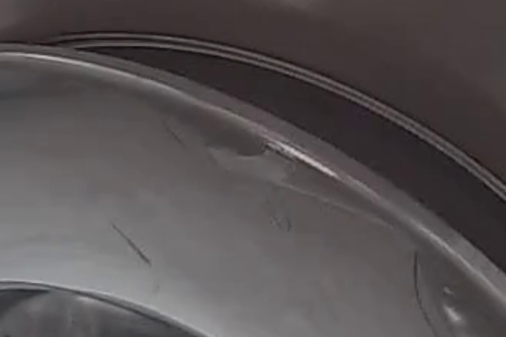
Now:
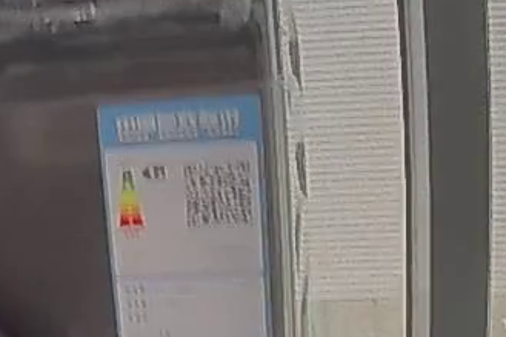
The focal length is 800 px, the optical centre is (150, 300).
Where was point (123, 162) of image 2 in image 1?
out of view
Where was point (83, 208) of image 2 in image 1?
out of view
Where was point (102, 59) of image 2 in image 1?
out of view
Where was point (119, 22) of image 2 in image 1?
out of view
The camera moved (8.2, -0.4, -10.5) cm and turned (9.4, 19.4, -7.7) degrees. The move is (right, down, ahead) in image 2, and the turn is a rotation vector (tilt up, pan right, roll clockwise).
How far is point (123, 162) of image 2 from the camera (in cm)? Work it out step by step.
In image 1: out of view, so can't triangulate
Depth: about 32.2 cm
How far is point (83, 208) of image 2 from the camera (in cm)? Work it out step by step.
In image 1: out of view, so can't triangulate
Depth: about 33.1 cm
